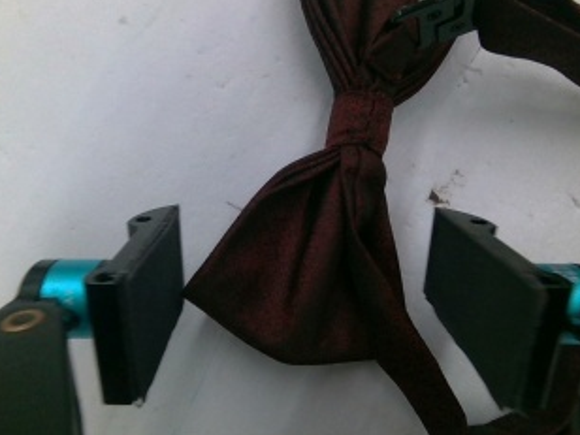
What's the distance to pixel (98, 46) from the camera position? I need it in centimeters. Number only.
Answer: 12.6
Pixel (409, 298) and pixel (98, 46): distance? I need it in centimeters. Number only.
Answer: 12.2
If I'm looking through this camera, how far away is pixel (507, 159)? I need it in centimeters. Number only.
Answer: 12.2
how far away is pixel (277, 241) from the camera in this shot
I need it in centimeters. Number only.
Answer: 9.9
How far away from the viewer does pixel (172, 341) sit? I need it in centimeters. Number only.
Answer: 11.4
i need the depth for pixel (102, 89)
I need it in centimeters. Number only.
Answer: 12.4
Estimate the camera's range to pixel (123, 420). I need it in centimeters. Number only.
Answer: 11.0
